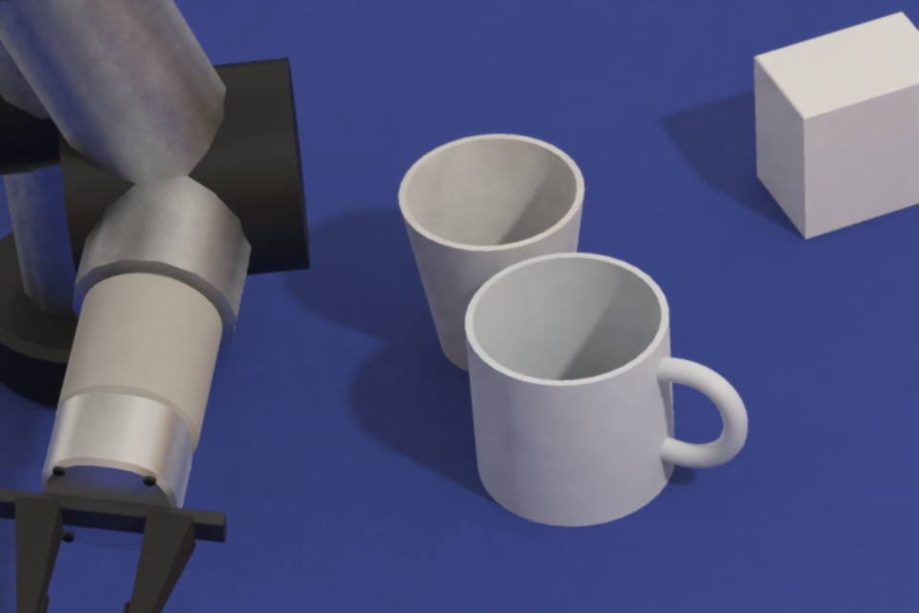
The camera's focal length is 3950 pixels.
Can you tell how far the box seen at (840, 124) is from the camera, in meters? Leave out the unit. 1.72
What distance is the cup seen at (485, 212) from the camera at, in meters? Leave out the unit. 1.72
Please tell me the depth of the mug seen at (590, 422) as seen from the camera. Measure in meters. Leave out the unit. 1.59
